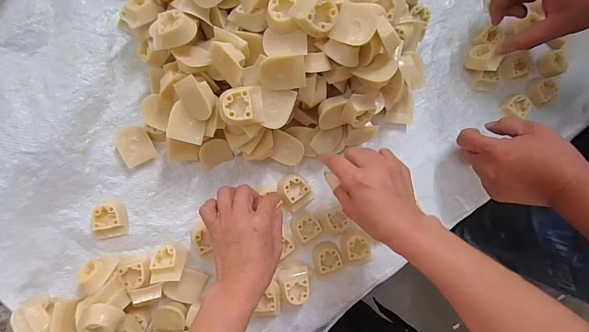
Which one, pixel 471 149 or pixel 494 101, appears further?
pixel 494 101

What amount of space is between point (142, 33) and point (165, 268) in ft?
0.916

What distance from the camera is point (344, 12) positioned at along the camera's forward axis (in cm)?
33.2

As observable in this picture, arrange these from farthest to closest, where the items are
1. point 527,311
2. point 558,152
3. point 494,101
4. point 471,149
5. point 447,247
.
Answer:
point 494,101 > point 471,149 > point 558,152 > point 447,247 > point 527,311

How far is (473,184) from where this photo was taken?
1.543ft

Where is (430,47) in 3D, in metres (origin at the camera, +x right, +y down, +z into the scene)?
(0.199, -0.174, 0.473)

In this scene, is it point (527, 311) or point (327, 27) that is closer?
point (527, 311)

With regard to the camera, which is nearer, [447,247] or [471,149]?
[447,247]

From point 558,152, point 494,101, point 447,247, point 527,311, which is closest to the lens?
point 527,311

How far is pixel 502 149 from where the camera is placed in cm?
37.1

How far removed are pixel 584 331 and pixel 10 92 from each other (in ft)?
1.948

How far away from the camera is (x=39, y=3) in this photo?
38.8cm

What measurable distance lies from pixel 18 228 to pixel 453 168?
0.558 m

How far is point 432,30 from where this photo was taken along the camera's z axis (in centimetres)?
47.6

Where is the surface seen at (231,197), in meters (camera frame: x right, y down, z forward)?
(-0.069, 0.034, 0.355)

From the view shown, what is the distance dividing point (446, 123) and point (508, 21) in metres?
0.173

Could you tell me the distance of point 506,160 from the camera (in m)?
0.365

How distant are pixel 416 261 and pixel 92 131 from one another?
40.1 centimetres

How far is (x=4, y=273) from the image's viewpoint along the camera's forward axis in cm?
36.9

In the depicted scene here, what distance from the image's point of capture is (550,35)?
39.0 centimetres

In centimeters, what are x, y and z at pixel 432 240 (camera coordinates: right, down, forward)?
(12.8, 7.0, 30.1)

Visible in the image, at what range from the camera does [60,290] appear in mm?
396

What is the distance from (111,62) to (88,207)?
18.4 cm
